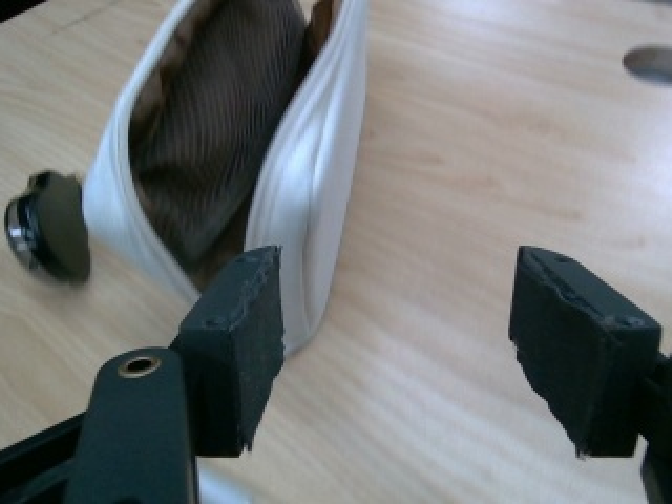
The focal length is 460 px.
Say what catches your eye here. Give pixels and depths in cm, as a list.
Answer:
- pouch [232, 135]: 20.2 cm

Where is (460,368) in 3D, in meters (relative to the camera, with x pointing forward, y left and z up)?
(0.198, -0.055, -0.051)

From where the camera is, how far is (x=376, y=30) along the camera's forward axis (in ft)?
1.23

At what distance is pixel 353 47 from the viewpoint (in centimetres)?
18.5

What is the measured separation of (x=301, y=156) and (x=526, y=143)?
0.619 ft

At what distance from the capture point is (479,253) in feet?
0.76

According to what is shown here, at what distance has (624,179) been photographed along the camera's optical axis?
0.813 ft

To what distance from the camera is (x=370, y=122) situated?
305 mm

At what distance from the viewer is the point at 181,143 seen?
0.588 ft

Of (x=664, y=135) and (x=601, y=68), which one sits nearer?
(x=664, y=135)

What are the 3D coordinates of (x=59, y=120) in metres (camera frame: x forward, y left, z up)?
(0.353, 0.207, 0.099)

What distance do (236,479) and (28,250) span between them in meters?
0.14

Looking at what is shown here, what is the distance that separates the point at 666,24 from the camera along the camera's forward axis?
332mm

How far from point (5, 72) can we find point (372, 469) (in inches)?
17.70

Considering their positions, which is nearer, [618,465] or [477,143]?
[618,465]

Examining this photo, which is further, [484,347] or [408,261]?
[408,261]

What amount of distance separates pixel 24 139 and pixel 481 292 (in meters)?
0.34

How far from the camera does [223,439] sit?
0.07 m
